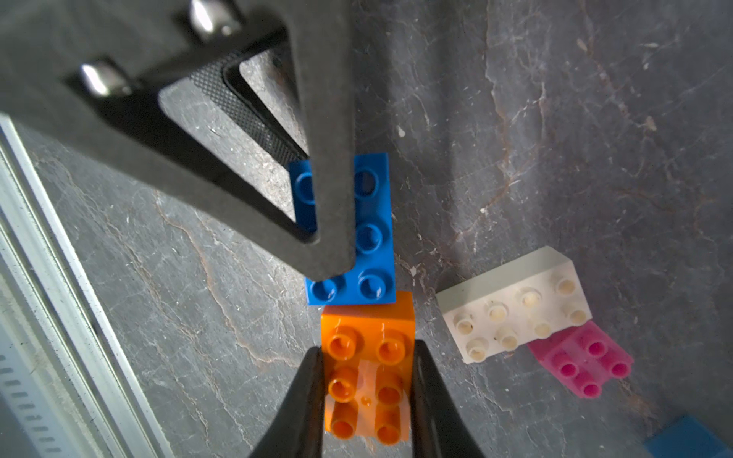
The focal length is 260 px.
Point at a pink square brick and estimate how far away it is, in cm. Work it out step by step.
Position in the image: (578, 353)
Endpoints: (559, 380), (602, 331)
Apparent size = √((602 − 559)² + (380 − 331)²) = 65 px
Real size ≈ 3.1 cm
Distance = focal length × real size ÷ apparent size = 260 × 3.1 ÷ 65 = 12.4 cm
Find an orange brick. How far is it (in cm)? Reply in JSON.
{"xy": [367, 334], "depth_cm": 8.5}
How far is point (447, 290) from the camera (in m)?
0.147
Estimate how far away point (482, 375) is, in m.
0.159
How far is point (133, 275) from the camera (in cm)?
16.7
